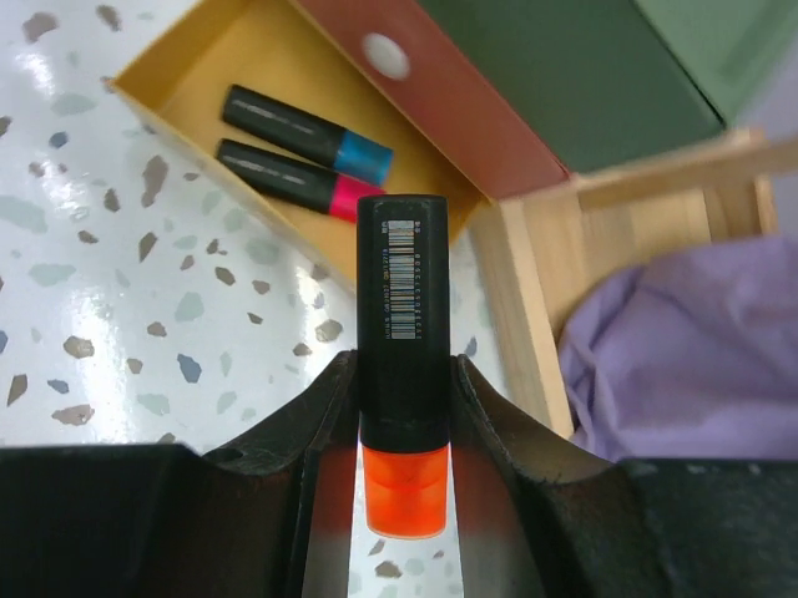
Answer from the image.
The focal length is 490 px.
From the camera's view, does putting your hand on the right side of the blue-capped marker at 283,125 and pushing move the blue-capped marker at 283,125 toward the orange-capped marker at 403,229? no
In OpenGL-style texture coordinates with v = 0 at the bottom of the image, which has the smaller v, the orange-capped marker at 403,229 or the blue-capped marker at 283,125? the orange-capped marker
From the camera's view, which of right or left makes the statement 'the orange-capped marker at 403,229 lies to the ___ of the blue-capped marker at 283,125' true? right
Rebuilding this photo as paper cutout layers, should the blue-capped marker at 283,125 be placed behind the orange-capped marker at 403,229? yes
